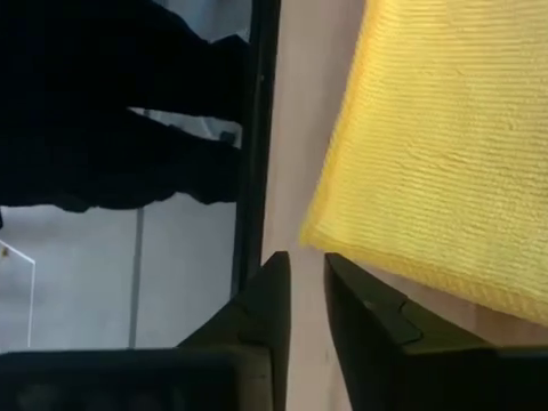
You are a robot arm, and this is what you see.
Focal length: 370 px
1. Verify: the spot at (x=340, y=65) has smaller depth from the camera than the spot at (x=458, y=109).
No
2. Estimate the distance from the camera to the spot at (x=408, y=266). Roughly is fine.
5 in
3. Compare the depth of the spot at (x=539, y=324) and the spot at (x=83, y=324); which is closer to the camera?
The spot at (x=539, y=324)
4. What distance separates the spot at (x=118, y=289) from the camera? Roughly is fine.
74 in
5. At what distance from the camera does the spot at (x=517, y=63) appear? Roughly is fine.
4 in
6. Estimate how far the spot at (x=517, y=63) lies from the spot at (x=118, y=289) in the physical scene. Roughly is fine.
80 in
